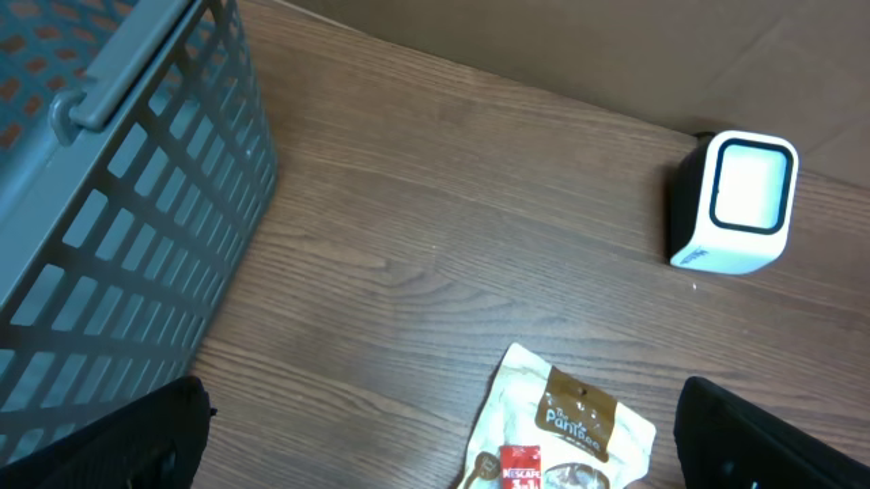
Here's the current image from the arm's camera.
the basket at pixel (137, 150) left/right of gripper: Left.
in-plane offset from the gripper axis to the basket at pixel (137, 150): 143 millimeters left, 21 millimeters up.
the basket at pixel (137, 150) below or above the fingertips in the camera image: Above.
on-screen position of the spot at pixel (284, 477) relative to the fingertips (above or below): Below.
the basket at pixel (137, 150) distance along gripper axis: 138 millimeters.
